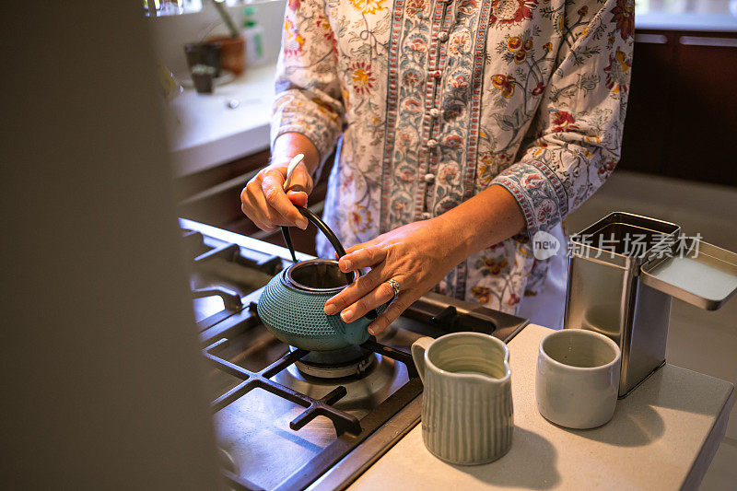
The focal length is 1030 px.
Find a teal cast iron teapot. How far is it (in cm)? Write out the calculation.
Position in the image: (310, 298)
Edge pixels: (297, 206), (319, 350)
Span in the image = √((319 - 297)² + (350 - 206)²) = 146 px
Actual span ≈ 16.0 cm
Distance = focal length · actual span / span in the image = 1030 · 16.0 / 146 = 112.9 cm
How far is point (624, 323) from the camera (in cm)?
107.5
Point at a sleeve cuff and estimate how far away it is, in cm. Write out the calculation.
Position in the image: (535, 194)
Edge pixels: (513, 165), (557, 223)
Span in the image = √((557 - 513)² + (223 - 165)²) = 73 px
Actual span ≈ 9.4 cm
Distance = focal length · actual span / span in the image = 1030 · 9.4 / 73 = 132.6 cm
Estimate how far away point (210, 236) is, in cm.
152.8
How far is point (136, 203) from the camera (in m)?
0.625
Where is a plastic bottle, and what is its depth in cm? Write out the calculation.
Position in the image: (252, 38)
Edge pixels: (249, 6), (256, 64)
Span in the image = √((256 - 249)² + (64 - 6)²) = 58 px
Actual span ≈ 17.5 cm
Distance = focal length · actual span / span in the image = 1030 · 17.5 / 58 = 310.8 cm
